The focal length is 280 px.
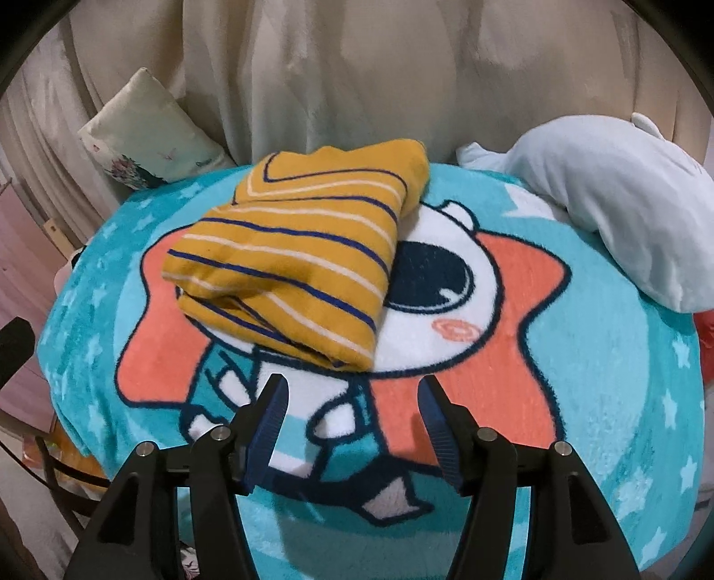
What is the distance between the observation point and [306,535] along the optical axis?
0.140 meters

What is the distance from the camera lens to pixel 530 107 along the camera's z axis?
0.253 m

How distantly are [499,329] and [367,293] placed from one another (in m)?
0.117

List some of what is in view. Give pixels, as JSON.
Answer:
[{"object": "blanket", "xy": [603, 402]}]

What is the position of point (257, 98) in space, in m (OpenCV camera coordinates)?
(-0.158, -0.345, 0.336)

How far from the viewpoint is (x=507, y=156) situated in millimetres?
324

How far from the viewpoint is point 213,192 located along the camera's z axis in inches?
15.35

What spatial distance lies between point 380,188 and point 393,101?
22.9 cm

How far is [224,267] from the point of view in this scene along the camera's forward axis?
207mm

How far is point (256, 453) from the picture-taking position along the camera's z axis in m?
0.075

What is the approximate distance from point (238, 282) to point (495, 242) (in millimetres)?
254

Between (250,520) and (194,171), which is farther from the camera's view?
(194,171)

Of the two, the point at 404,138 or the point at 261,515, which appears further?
the point at 404,138

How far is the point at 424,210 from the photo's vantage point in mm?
297

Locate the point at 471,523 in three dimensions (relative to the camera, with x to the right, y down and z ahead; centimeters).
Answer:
(2.7, 5.0, 4.4)

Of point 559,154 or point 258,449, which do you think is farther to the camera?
point 559,154

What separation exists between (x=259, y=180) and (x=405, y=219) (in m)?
0.170

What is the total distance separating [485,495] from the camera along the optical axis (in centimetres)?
5.2
